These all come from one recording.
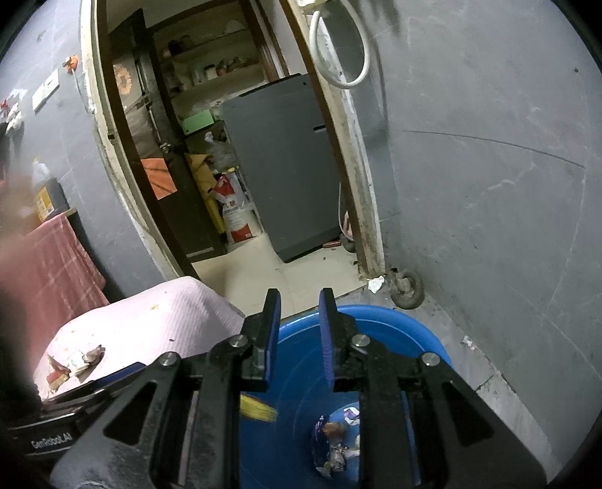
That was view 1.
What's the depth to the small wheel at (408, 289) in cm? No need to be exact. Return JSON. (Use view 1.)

{"result_cm": 75}

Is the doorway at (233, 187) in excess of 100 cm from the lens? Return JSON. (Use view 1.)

{"result": true}

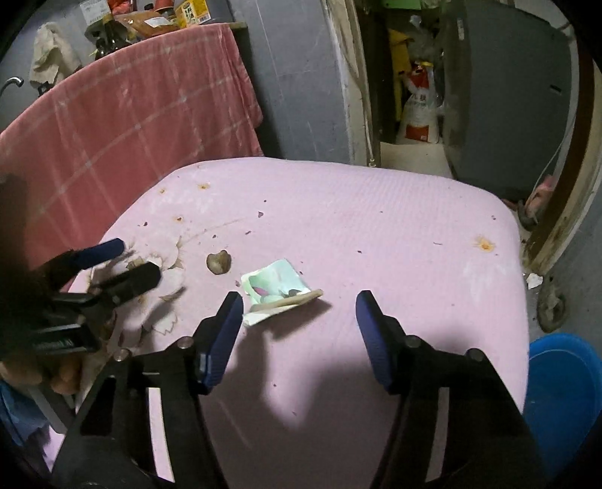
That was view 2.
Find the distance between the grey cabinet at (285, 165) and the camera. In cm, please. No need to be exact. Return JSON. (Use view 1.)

{"result_cm": 100}

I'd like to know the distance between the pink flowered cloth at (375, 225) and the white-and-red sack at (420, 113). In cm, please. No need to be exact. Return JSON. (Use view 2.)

{"result_cm": 134}

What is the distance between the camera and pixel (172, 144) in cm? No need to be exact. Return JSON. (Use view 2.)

{"result_cm": 34}

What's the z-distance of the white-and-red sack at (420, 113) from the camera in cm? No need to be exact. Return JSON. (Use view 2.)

{"result_cm": 106}

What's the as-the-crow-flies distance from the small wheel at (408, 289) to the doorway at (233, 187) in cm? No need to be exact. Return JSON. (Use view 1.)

{"result_cm": 126}

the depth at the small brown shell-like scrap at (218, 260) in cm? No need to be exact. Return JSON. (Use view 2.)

{"result_cm": 16}

